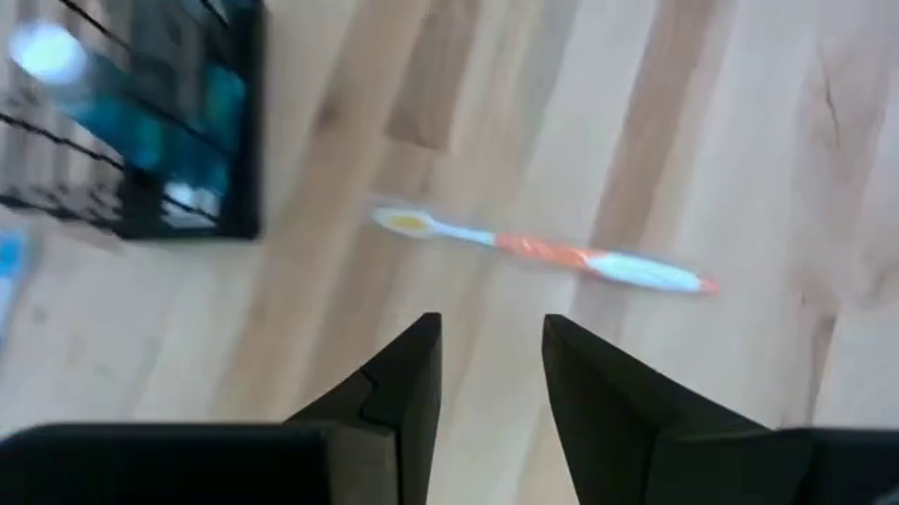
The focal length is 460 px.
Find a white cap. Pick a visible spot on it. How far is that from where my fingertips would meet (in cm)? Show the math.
Where the fingertips would meet: pixel (494, 331), depth ≈ 10.9 cm
White cap: pixel (48, 51), depth ≈ 17.8 cm
Ahead = object depth - fingertip depth = 17.8 - 10.9 = 6.9 cm
Right of the fingertips ≈ -16.8 cm
Down from the fingertips ≈ -9.8 cm
Total distance = sqrt(ahead^2 + right^2 + down^2) = sqrt(6.9^2 + (-16.8)^2 + (-9.8)^2) = 20.6 cm
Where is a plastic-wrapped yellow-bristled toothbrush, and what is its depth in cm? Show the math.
Location: (622, 267)
Edge pixels: (373, 213), (717, 288)
Apparent size = sqrt((717 - 373)^2 + (288 - 213)^2) = 352 px
Real size ≈ 19.3 cm
Distance from the camera = focal length * real size / apparent size = 460 * 19.3 / 352 = 25.2 cm
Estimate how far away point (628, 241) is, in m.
0.249
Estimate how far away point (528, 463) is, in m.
0.238
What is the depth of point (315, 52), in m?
0.280
